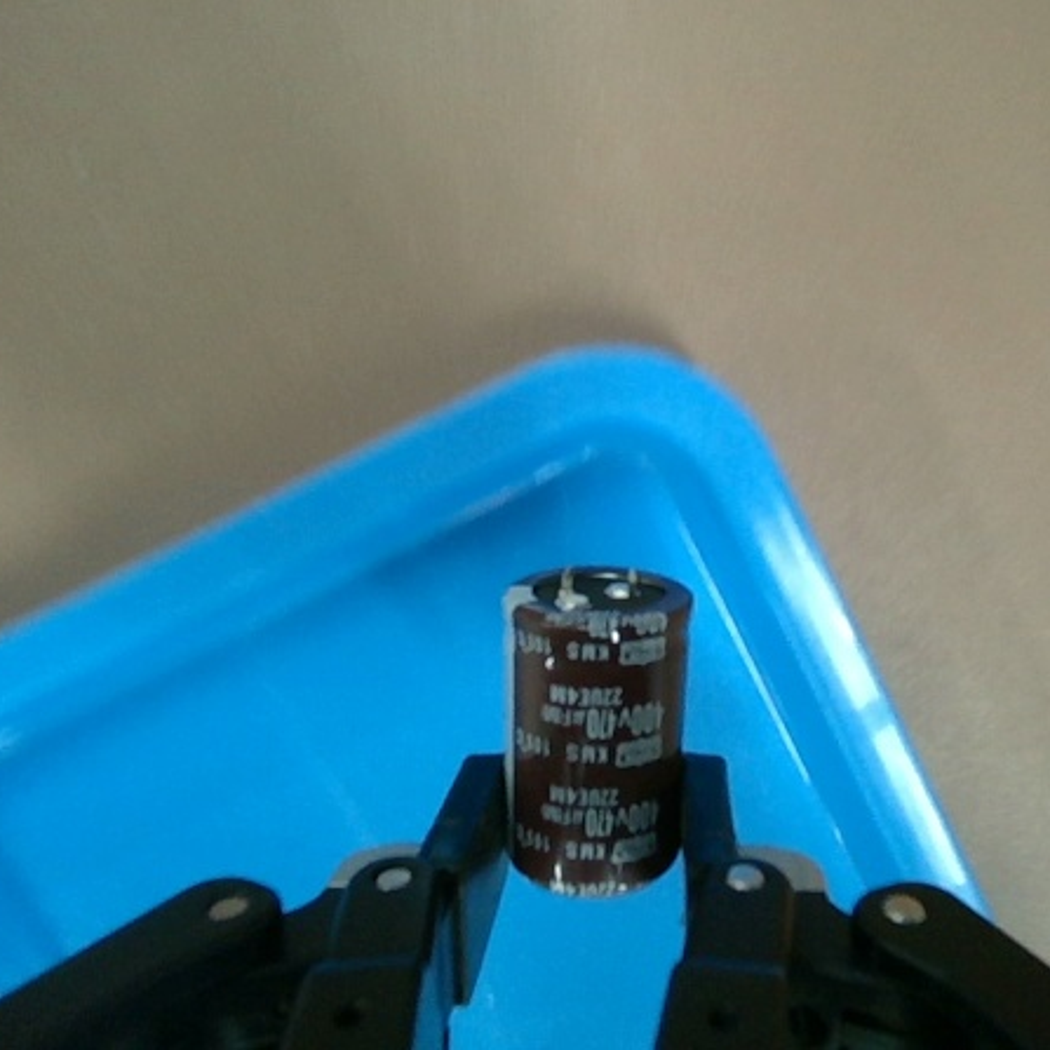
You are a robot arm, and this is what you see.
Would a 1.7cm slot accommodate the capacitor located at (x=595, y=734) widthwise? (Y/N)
N.
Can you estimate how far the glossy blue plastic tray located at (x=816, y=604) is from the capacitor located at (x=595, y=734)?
6.6cm.
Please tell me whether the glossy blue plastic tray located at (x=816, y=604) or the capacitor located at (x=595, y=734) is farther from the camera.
The glossy blue plastic tray.
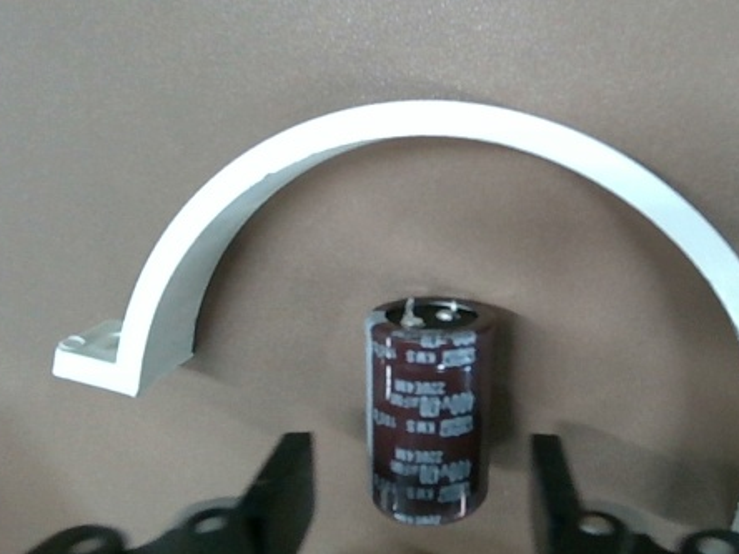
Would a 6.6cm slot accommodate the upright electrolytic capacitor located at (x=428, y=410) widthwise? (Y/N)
Y.
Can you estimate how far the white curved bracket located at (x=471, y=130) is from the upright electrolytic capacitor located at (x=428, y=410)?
6.1cm.
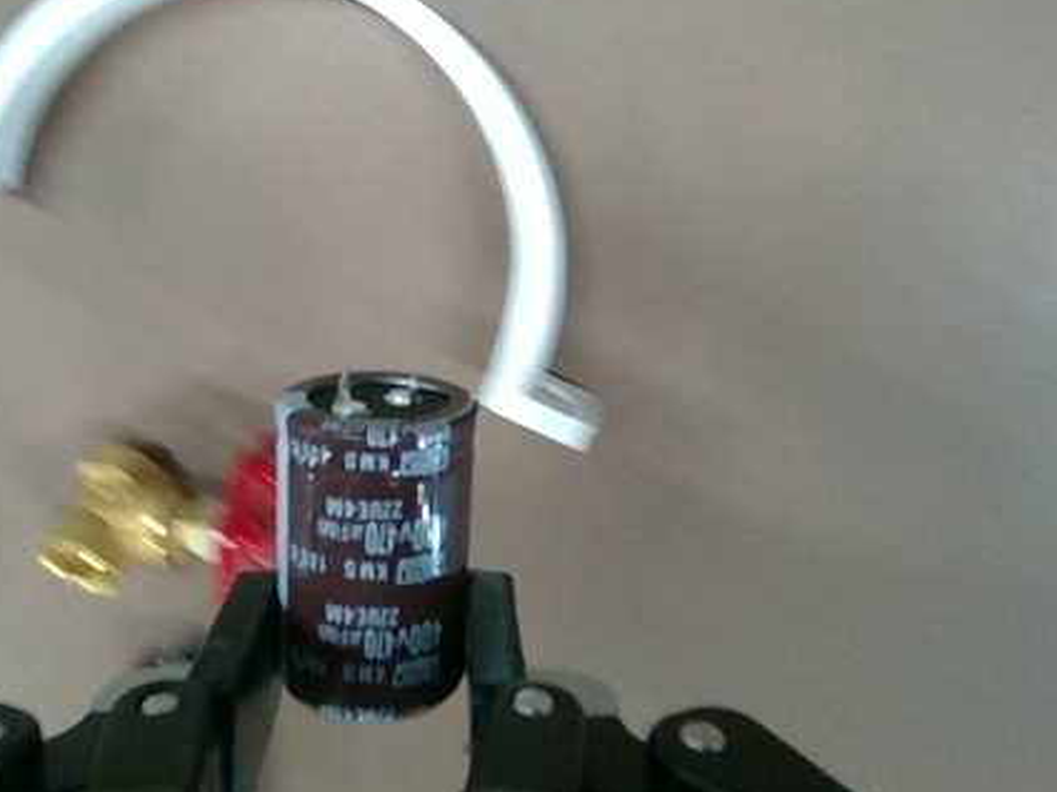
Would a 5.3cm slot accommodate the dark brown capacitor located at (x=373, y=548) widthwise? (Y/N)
Y.
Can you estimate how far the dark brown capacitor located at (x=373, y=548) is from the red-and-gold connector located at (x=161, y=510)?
14.1cm.
